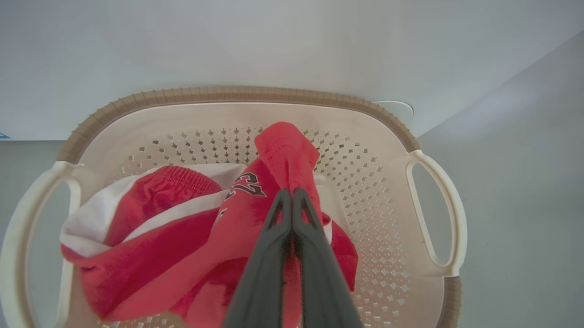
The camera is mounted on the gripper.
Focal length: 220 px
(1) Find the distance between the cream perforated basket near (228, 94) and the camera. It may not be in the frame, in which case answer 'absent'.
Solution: Roughly 19.5 cm from the viewpoint.
